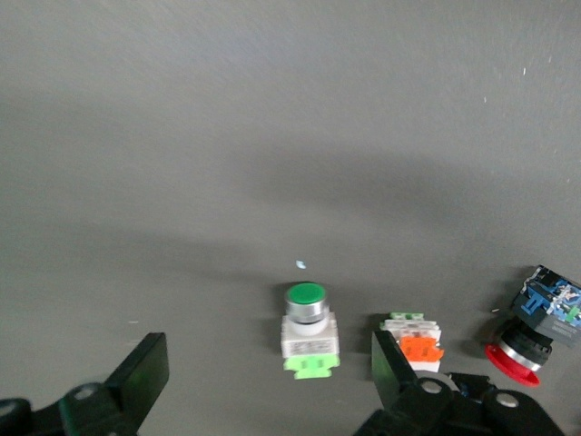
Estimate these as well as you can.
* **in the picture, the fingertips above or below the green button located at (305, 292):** below
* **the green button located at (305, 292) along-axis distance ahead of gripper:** 7.5 cm
